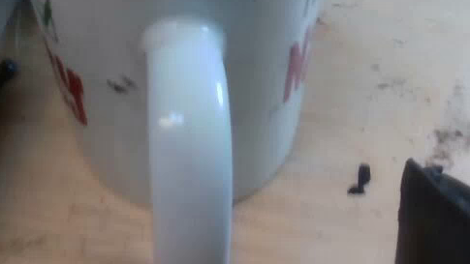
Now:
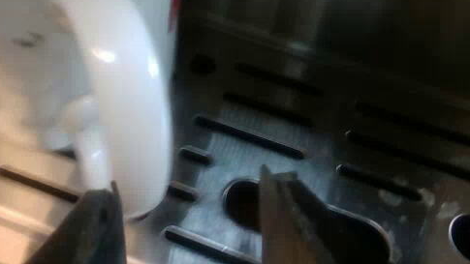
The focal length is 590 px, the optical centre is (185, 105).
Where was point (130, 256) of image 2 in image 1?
out of view
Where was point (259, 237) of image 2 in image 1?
out of view
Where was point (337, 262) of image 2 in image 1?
on the gripper
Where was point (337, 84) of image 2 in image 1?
out of view
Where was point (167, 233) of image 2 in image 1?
out of view
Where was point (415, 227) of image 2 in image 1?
out of view
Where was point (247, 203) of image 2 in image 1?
out of view
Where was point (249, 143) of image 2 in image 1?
out of view
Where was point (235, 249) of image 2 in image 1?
out of view
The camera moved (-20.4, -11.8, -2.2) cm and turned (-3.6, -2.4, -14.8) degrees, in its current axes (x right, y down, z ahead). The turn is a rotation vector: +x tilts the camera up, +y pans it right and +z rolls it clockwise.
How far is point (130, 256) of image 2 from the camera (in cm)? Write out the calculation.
Match in image 1: out of view, so can't triangulate
Depth ≈ 18.8 cm
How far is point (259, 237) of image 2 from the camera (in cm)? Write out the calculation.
Match in image 1: out of view, so can't triangulate
Depth ≈ 19.7 cm
